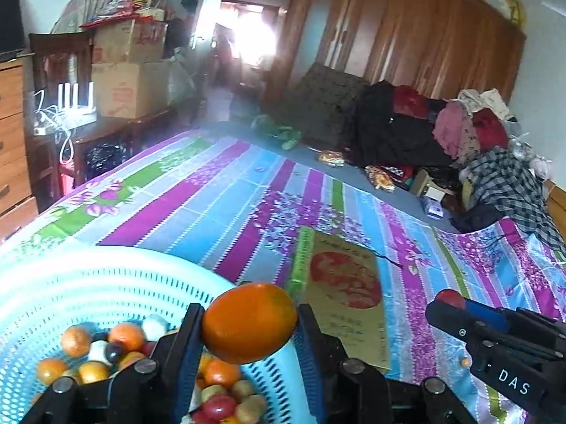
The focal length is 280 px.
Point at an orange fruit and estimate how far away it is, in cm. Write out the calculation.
Location: (248, 323)
Endpoints: (204, 341), (295, 305)
Size in pixels = √((295 - 204)² + (341 - 305)²) = 98 px
Actual size ≈ 3.8 cm
Depth = focal length × actual size / size in pixels = 280 × 3.8 / 98 = 10.9 cm
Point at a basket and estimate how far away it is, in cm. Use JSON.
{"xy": [22, 285], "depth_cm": 22.6}
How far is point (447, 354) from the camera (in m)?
0.448
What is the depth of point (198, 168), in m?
0.773
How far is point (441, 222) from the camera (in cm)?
104.5
